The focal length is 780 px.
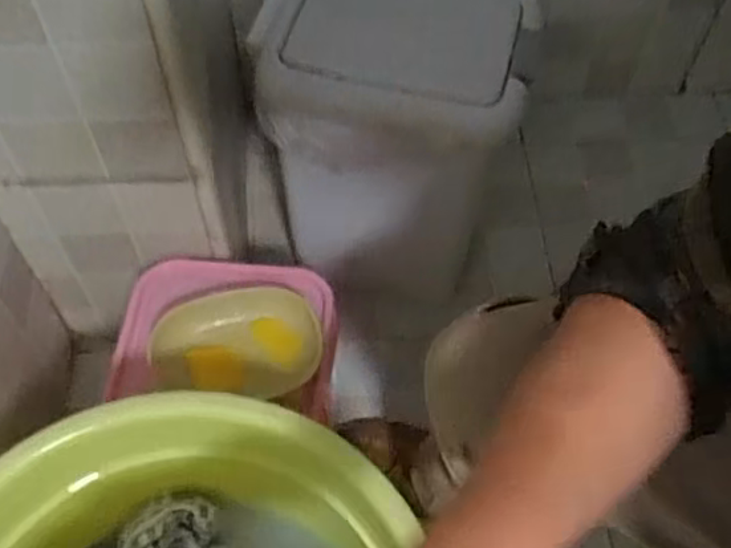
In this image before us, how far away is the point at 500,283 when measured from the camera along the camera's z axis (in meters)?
1.087

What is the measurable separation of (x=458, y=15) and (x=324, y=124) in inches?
6.79

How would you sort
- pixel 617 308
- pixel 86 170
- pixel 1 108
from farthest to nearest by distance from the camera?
pixel 86 170 > pixel 1 108 > pixel 617 308

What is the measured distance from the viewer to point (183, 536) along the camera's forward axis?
623 mm

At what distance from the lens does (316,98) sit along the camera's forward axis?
72.0 cm

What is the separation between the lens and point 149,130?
64.7 centimetres

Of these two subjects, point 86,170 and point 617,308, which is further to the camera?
point 86,170

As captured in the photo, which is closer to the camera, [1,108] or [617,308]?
[617,308]

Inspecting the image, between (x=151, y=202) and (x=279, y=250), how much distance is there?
0.923ft

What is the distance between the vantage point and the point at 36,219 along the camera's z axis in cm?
73.5

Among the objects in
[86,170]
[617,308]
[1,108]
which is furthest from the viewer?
[86,170]

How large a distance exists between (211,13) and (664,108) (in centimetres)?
73.1

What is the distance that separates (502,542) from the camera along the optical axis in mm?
305

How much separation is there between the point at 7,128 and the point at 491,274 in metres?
0.651

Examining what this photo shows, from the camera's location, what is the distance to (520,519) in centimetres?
31.1

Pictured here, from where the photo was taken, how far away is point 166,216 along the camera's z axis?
74.4 cm

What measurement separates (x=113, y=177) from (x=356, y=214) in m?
0.280

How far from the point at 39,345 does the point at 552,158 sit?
75.9 cm

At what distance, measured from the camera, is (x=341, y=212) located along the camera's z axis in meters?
0.867

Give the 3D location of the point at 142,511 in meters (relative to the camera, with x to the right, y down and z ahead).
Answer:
(-0.179, 0.190, 0.612)

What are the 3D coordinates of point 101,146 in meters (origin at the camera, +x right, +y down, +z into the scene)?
(-0.224, -0.107, 0.658)

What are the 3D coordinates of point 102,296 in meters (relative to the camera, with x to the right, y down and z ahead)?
(-0.290, 0.026, 0.852)
